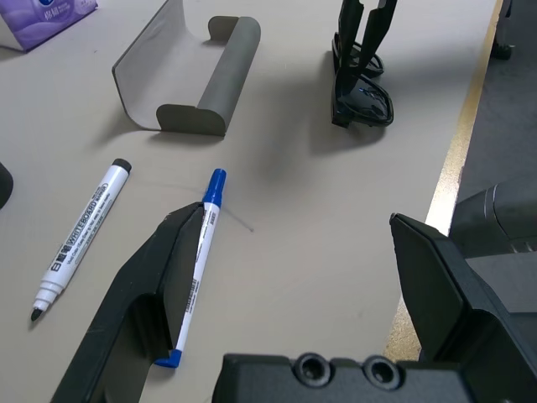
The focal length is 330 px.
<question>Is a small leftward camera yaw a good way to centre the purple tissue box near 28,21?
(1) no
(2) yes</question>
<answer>(2)</answer>
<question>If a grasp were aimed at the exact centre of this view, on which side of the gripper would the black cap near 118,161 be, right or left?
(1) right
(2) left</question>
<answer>(2)</answer>
